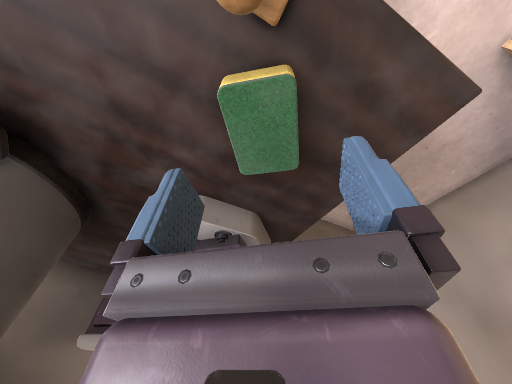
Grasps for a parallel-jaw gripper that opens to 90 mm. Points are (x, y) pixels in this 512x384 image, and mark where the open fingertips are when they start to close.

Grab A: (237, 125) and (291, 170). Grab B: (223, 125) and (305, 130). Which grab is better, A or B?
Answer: B

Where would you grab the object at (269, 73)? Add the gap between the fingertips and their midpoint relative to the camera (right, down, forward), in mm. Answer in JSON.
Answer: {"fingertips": [[222, 128], [306, 115]], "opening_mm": 86, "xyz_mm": [7, -71, 208]}

